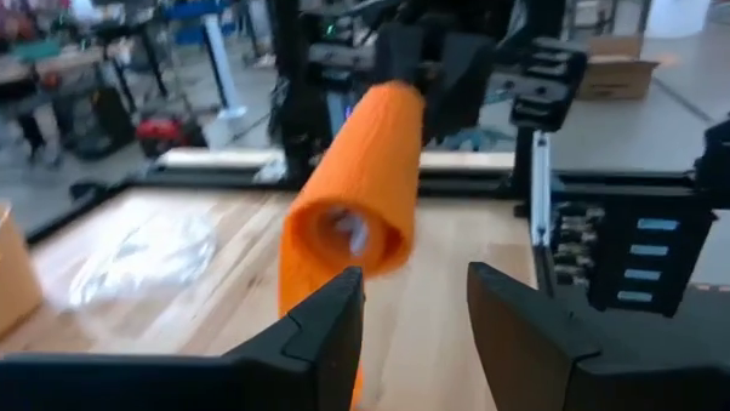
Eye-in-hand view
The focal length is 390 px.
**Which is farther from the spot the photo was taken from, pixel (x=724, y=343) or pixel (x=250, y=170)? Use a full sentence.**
Out of pixel (x=724, y=343) and pixel (x=250, y=170), the one further from the camera is pixel (x=724, y=343).

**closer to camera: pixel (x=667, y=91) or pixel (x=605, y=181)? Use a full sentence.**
Comparing how far pixel (x=667, y=91) and pixel (x=605, y=181) are from the camera, the nearer is pixel (x=605, y=181).

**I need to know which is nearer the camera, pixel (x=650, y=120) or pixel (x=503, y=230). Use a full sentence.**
Depth-wise, of pixel (x=650, y=120) and pixel (x=503, y=230), the nearer is pixel (x=503, y=230).

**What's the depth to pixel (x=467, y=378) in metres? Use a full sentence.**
In this image, the depth of pixel (x=467, y=378) is roughly 0.332 metres.

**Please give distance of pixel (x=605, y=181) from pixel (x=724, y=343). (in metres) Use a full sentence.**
Pixel (x=605, y=181) and pixel (x=724, y=343) sit about 1.035 metres from each other.

